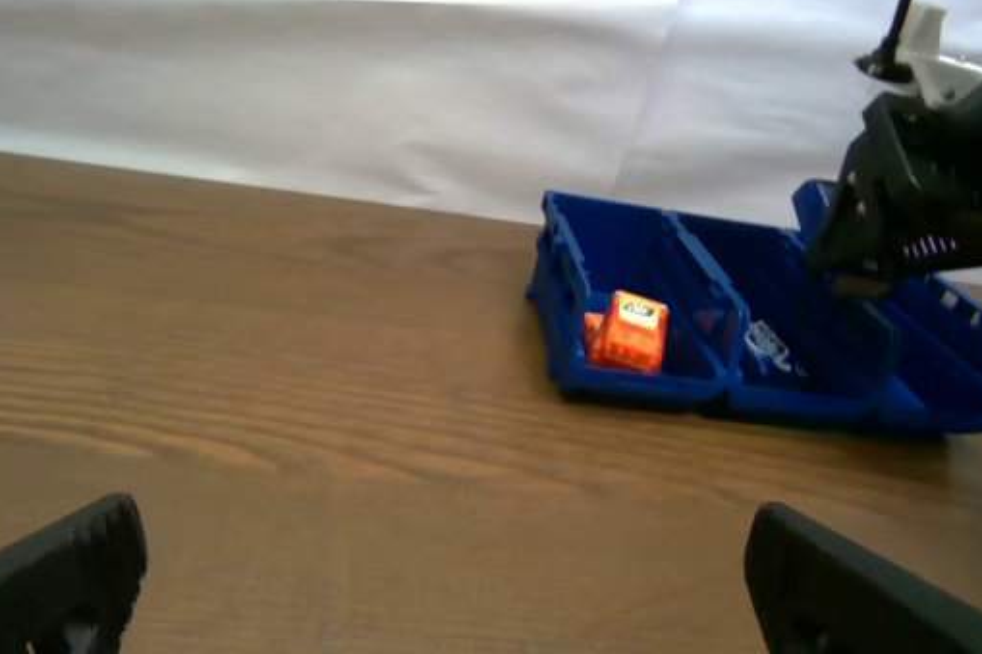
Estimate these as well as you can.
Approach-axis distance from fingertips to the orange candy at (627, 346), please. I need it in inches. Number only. 10.7
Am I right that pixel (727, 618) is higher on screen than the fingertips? no
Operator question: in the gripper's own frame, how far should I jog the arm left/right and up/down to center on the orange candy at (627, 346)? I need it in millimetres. right: 103 and down: 119
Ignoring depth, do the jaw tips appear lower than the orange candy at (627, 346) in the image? yes
